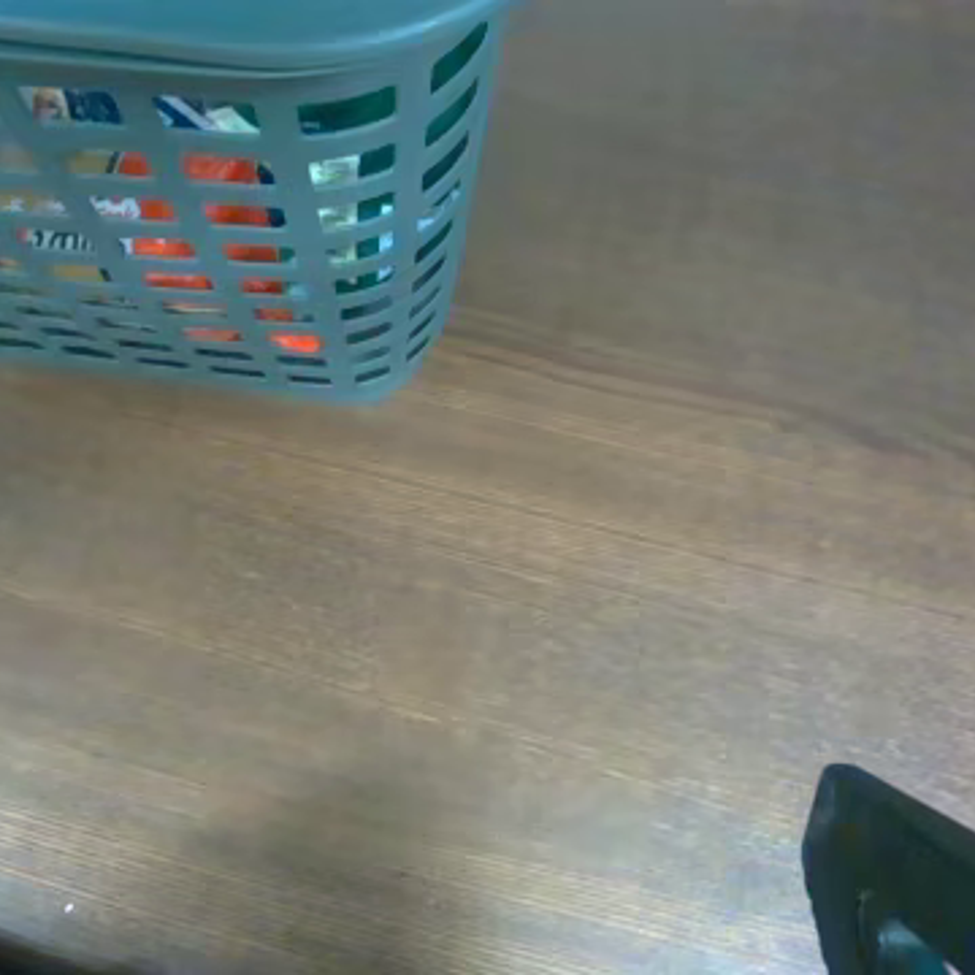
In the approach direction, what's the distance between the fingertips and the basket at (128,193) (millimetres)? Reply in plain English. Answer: Ignoring sideways offset, the basket at (128,193) is ahead of the fingertips along the gripper's axis by 203 mm.
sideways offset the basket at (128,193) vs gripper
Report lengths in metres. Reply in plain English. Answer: Seen from the wrist camera, the basket at (128,193) is offset from the fingertips by 0.074 m to the left.
